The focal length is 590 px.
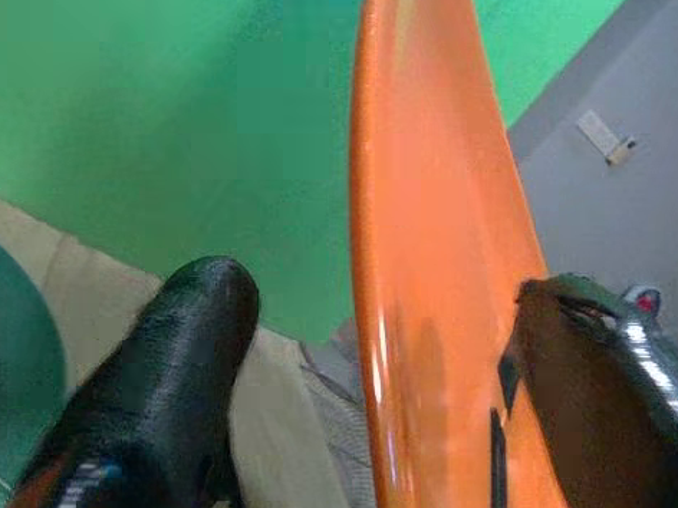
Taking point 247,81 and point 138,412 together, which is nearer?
point 138,412

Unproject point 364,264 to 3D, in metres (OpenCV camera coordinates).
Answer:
(0.004, 0.002, 0.086)

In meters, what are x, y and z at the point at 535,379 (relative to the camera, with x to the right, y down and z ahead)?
(0.032, 0.021, 0.096)

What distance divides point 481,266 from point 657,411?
0.424 feet

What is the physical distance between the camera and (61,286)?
0.374 m

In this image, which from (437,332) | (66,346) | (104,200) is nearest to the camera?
(437,332)

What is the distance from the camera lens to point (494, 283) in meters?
0.207

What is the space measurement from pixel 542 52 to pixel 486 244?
1.047 feet

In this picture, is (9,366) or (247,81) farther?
(247,81)

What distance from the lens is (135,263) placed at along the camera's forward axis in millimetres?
453

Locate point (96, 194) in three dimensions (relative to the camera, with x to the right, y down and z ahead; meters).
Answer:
(-0.173, -0.042, 0.414)

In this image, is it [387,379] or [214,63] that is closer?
[387,379]

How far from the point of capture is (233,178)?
1.442ft

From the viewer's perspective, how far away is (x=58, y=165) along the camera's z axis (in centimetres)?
39.4

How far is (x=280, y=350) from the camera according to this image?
1.683 feet

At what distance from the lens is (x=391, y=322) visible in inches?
3.31

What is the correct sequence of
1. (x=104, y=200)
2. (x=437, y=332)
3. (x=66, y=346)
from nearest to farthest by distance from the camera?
(x=437, y=332) → (x=66, y=346) → (x=104, y=200)

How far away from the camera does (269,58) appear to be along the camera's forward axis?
1.313 ft

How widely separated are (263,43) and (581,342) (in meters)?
0.359

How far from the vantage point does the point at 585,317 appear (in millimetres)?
82

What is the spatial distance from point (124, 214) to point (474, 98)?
0.305 metres

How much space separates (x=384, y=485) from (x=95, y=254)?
403 mm

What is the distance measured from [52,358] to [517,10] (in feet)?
1.285
